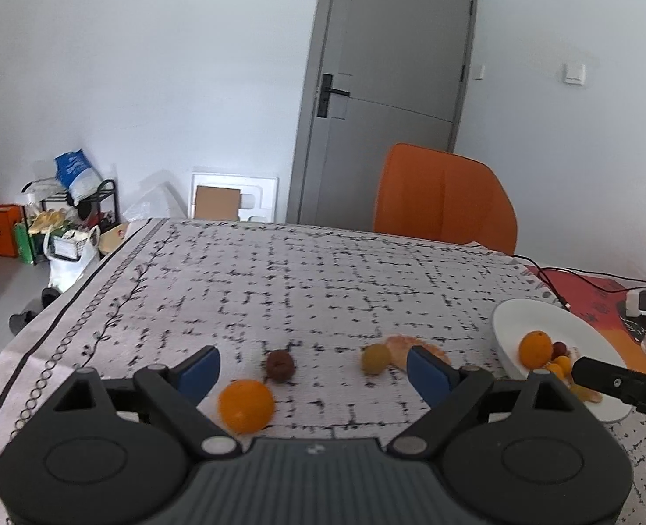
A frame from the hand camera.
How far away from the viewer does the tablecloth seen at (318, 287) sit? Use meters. 0.377
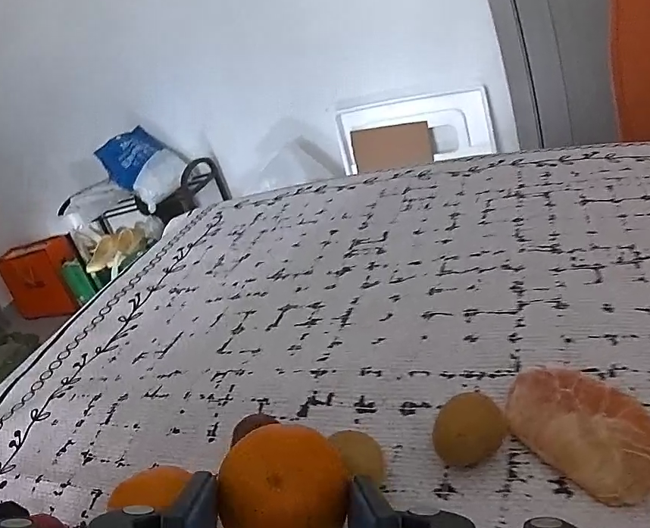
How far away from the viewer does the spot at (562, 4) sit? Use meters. 1.363
